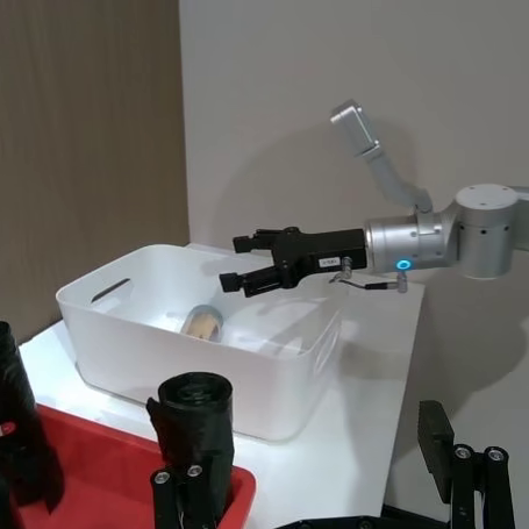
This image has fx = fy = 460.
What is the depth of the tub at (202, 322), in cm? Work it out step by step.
True size: about 4.9 cm
Edges: (186, 317), (221, 326)
Size in the image = sqrt((221 - 186)^2 + (326 - 317)^2) = 36 px
Depth = focal length * true size / size in the image = 460 * 4.9 / 36 = 62.6 cm
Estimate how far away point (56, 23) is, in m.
0.566
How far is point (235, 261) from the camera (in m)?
0.620
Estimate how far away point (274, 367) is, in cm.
41.3
